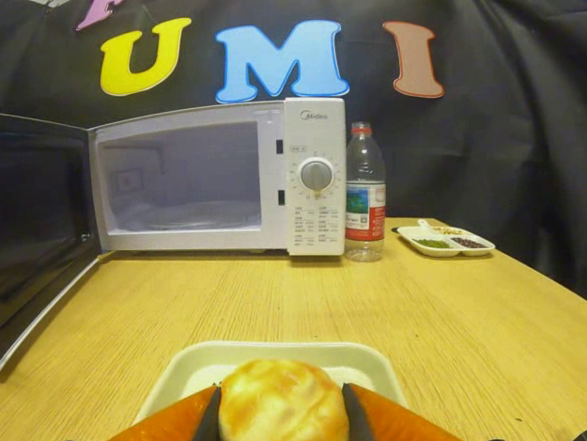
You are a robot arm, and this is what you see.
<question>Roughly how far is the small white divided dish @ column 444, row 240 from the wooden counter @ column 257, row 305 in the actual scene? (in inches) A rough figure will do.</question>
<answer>14 inches</answer>
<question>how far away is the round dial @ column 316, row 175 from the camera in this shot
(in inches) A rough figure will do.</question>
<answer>15 inches</answer>
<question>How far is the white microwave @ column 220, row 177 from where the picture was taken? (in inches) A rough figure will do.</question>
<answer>17 inches</answer>
